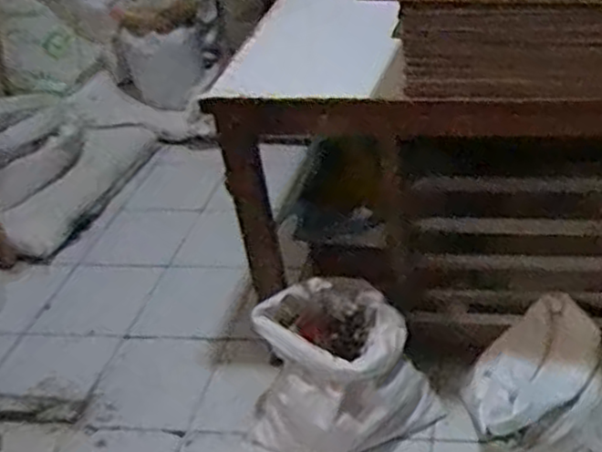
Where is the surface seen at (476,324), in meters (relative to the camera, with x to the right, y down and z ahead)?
(0.423, 0.236, 1.695)

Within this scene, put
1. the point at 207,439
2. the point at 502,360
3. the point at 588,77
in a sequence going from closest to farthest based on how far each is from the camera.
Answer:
the point at 588,77 → the point at 502,360 → the point at 207,439

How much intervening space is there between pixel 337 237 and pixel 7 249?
1112mm

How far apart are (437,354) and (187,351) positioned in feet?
2.23

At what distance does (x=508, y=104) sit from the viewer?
1.41 metres

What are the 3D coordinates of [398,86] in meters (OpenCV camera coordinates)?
(0.198, -0.284, 1.422)

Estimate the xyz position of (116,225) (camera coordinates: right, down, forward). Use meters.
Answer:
(-0.586, -0.012, 2.545)

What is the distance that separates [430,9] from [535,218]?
1.971 ft

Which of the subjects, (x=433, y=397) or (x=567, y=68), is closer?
(x=567, y=68)

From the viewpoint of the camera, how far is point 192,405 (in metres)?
1.87

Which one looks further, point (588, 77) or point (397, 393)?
point (397, 393)

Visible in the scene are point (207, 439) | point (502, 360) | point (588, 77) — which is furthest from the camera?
point (207, 439)

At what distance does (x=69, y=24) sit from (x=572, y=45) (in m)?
1.89

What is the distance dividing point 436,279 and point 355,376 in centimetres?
30.6

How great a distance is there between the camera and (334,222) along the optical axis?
1.75m

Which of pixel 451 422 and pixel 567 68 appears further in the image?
pixel 451 422

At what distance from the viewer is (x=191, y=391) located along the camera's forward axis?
1.90 metres

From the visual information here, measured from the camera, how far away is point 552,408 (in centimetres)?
148.5

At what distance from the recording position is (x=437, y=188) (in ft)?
5.36

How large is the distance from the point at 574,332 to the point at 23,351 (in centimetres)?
142.1

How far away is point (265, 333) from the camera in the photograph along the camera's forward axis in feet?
5.50

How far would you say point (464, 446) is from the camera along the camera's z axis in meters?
1.66

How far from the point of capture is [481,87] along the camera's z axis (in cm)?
138.4
